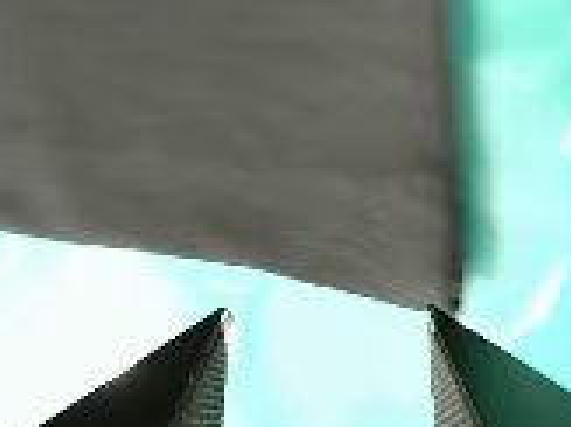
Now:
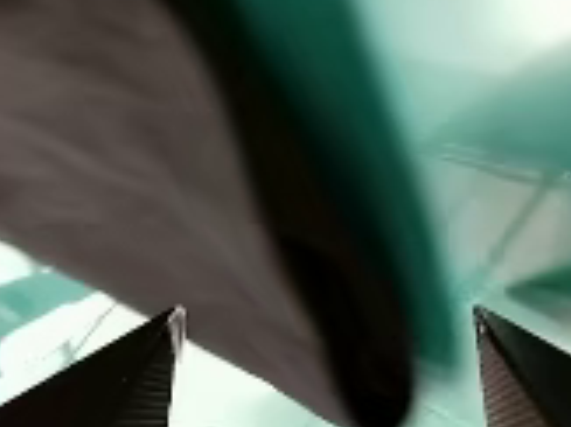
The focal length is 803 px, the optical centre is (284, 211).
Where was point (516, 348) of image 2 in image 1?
on the gripper
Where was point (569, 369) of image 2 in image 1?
on the gripper
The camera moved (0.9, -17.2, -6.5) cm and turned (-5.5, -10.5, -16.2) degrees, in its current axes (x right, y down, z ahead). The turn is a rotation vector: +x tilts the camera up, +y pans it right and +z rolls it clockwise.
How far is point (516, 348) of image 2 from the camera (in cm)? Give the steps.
Same point in image 1: it moves with the camera, so can't triangulate
Depth by eye ≈ 14.1 cm
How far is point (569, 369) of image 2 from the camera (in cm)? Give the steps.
Same point in image 1: it moves with the camera, so can't triangulate
Depth by eye ≈ 13.0 cm
